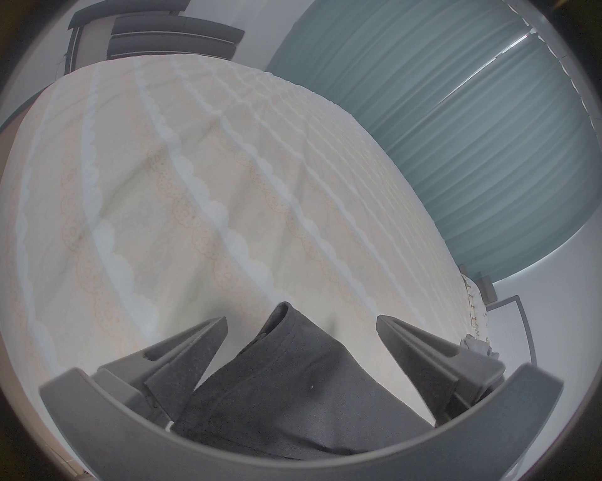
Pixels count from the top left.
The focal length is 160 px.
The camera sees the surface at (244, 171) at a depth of 0.149 m.
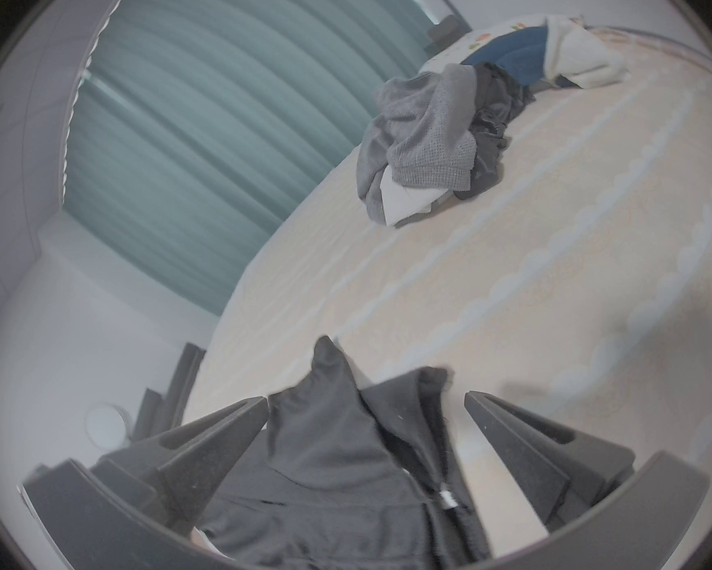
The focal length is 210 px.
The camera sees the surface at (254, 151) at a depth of 1.210 m.
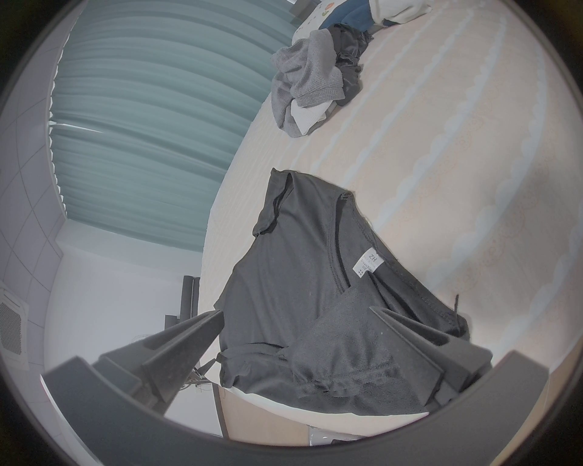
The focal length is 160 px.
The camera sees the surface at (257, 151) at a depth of 0.623 m.
